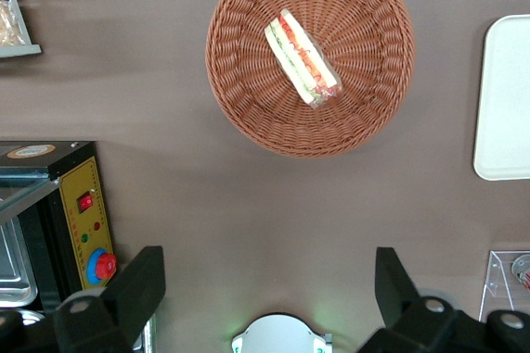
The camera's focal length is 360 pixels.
> Does the basket at (252, 105) need a smaller clear spot on the shelf than the sandwich before the robot sets it down?
No.
> If the ratio of the length of the sandwich to the length of the basket at (252, 105) were reported as greater than 1, would that be an error?
Yes.
